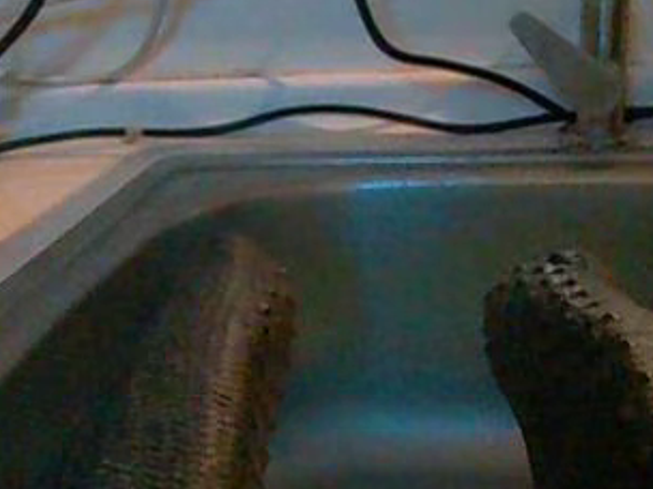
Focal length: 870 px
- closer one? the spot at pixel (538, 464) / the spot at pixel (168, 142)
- The spot at pixel (538, 464) is nearer the lens.
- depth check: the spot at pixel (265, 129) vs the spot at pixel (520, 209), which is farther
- It would be the spot at pixel (265, 129).
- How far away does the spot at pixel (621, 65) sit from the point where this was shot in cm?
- About 48.3cm from the camera.
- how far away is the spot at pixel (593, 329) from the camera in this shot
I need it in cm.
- About 8.0cm from the camera.
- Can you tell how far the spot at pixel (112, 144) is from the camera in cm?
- Maybe 52.9cm.
